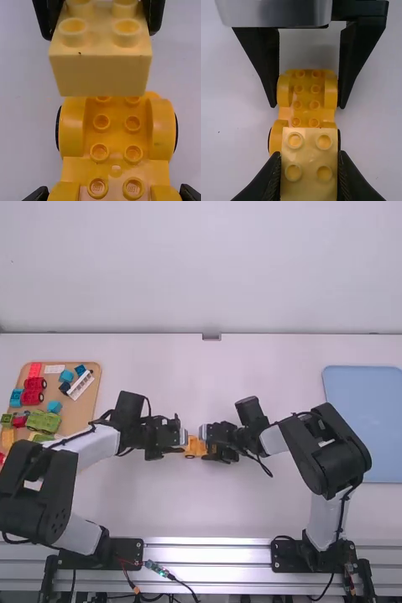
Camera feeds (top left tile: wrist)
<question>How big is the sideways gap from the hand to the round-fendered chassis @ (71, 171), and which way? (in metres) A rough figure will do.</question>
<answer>Left: 0.02 m.</answer>
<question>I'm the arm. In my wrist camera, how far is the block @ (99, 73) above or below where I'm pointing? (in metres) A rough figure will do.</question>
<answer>Up: 0.06 m.</answer>
